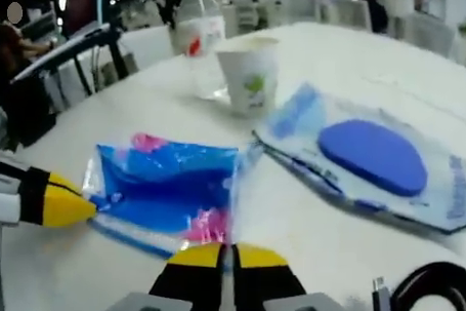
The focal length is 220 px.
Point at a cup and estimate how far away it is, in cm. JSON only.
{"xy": [247, 59], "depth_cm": 19.7}
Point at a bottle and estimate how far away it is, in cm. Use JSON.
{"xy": [199, 17], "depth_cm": 23.0}
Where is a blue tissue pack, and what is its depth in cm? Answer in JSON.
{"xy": [365, 159], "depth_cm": 15.1}
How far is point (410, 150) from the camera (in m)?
0.15
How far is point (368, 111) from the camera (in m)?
0.20
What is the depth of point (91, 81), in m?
1.31
